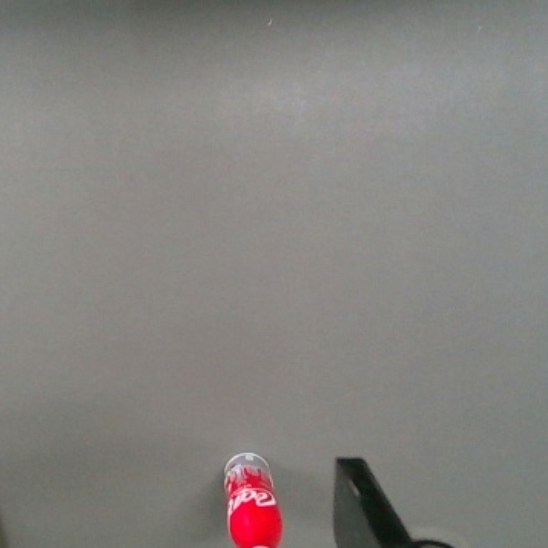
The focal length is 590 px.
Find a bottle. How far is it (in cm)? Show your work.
Location: (254, 519)
Opposite edges: (227, 524), (282, 519)
Size in pixels = sqrt((282 - 227)**2 + (524 - 519)**2) = 55 px
True size ~ 5.3 cm
Depth = focal length * true size / size in pixels = 590 * 5.3 / 55 = 56.9 cm
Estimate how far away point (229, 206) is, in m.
0.646
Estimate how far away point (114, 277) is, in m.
0.653
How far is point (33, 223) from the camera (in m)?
0.646
